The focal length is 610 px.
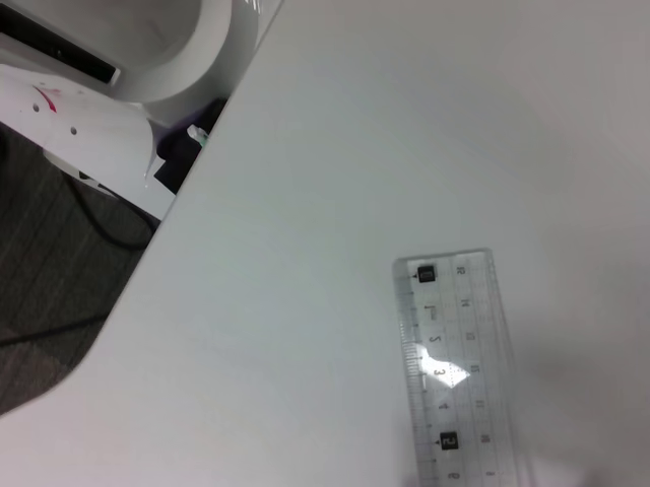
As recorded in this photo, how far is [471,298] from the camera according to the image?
7.46 inches

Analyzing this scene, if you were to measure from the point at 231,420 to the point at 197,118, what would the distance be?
0.535m

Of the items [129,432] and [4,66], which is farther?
[4,66]

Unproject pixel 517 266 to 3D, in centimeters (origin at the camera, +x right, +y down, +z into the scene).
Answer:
(5.7, 0.7, 18.8)

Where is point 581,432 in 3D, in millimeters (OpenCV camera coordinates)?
(74, 56, 185)

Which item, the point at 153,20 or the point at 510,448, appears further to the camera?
the point at 153,20

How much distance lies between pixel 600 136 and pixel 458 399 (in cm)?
9.0

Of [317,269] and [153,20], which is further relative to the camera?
[153,20]

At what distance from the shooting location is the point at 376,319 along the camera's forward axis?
0.194m

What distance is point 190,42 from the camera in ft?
2.118

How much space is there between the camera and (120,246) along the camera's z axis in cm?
110.2

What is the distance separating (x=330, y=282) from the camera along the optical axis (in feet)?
0.645

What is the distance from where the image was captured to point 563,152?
0.609ft

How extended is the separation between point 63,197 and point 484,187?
107.1 cm

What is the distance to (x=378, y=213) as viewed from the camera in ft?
0.637

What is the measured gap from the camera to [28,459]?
8.37 inches

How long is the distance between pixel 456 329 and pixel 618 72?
0.295ft

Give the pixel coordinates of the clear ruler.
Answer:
[457, 365]
